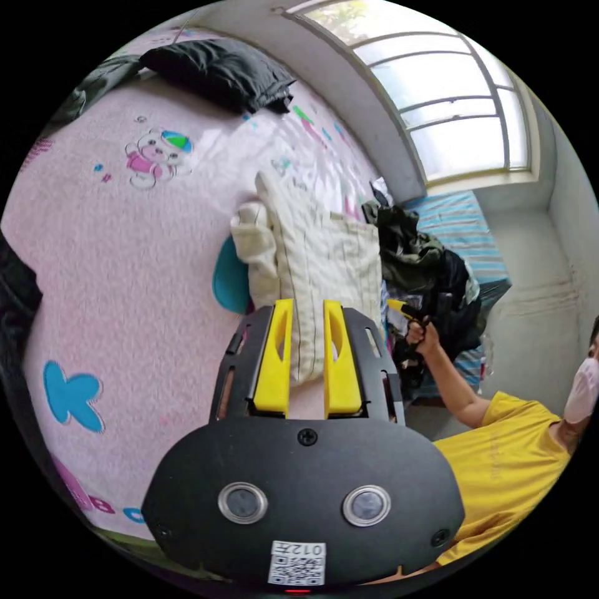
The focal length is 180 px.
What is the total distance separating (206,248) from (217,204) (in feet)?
0.23

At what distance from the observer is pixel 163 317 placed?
15.1 centimetres

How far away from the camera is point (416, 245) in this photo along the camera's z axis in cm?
70.3

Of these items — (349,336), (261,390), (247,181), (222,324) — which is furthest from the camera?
(247,181)

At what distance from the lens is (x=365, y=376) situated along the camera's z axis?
0.234 ft

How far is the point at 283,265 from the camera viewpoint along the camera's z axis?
21.2 centimetres

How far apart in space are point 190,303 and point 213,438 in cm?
17.0

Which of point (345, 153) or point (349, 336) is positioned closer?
point (349, 336)

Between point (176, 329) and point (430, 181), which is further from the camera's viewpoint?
point (430, 181)

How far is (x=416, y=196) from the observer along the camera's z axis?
1379 mm

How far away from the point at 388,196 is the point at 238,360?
60.09 inches

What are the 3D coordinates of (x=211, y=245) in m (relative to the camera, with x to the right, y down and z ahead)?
(-0.114, -0.075, 0.200)

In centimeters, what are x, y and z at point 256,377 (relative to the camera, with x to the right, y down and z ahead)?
(-1.9, 3.1, 7.1)

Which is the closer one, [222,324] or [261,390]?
[261,390]

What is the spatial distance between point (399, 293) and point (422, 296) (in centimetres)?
13.1

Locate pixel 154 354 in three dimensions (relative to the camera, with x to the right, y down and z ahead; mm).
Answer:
(-151, 51, 139)

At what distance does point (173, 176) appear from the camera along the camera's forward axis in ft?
0.51

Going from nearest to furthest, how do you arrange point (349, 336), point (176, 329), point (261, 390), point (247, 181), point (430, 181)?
1. point (261, 390)
2. point (349, 336)
3. point (176, 329)
4. point (247, 181)
5. point (430, 181)

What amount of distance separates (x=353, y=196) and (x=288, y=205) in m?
0.53

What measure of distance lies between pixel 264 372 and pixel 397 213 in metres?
0.89

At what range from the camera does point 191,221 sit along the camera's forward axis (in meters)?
0.18

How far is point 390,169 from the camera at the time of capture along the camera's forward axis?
4.058 ft

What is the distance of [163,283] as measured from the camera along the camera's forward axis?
0.15 metres
